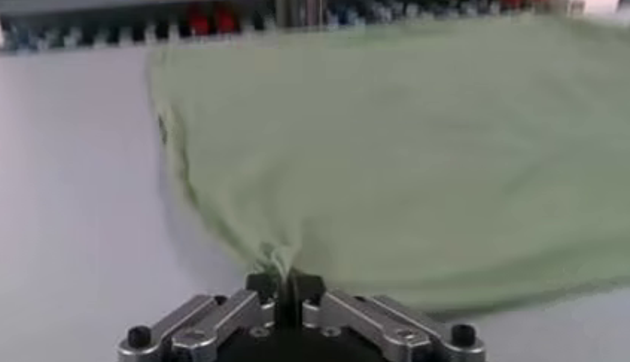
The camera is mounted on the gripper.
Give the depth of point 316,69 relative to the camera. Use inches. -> 21.1 in.
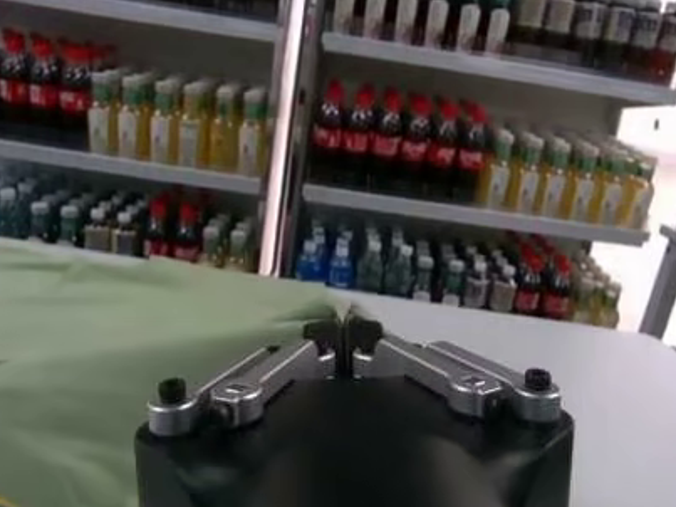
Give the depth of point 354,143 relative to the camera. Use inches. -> 53.0 in.
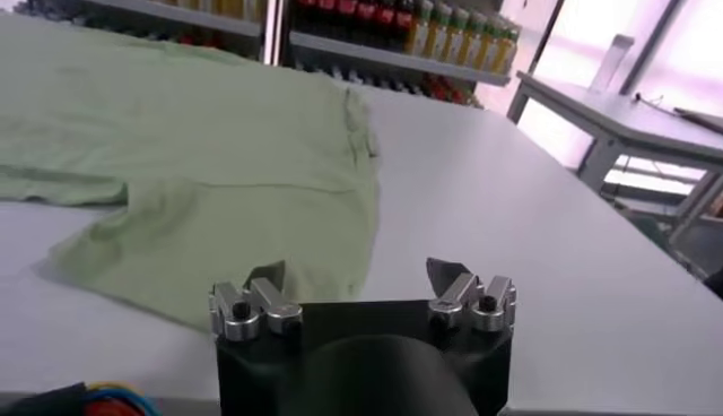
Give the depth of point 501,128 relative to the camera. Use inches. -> 25.8 in.
